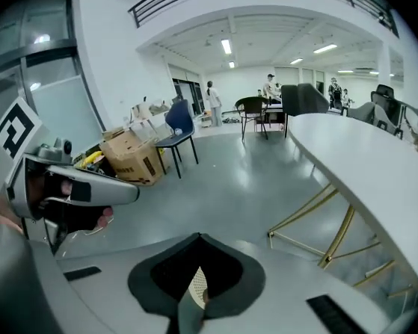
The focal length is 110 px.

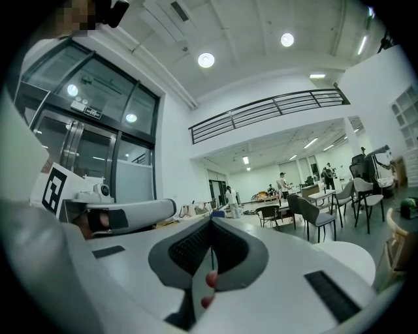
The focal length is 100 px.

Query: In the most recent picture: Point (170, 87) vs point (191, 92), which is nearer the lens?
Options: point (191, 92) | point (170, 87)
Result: point (170, 87)
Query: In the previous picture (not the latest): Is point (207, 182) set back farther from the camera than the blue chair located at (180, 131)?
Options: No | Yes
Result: No
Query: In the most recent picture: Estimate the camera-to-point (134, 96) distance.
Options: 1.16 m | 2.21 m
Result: 2.21 m
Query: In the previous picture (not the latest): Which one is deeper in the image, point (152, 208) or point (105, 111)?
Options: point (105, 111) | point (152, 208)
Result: point (105, 111)
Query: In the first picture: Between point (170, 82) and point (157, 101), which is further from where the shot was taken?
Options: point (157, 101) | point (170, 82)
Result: point (170, 82)
